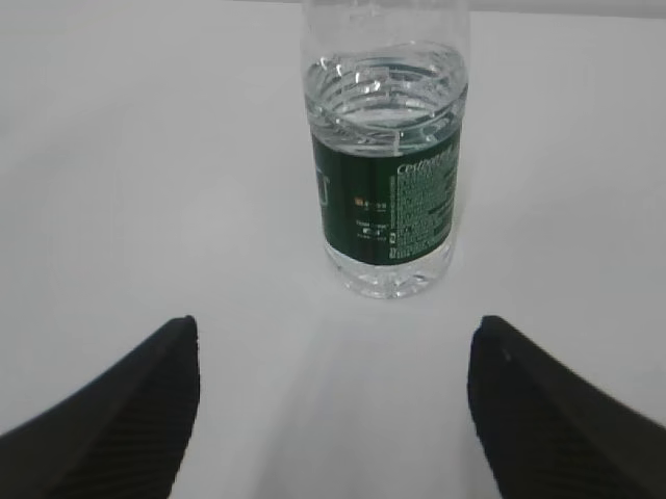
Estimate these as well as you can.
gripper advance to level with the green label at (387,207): 8 centimetres
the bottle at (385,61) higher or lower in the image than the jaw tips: higher
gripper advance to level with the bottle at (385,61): 7 centimetres
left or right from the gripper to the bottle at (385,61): right
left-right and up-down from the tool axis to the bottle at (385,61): right by 2 centimetres, up by 5 centimetres
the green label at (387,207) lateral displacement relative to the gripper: right by 2 centimetres
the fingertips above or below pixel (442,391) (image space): above
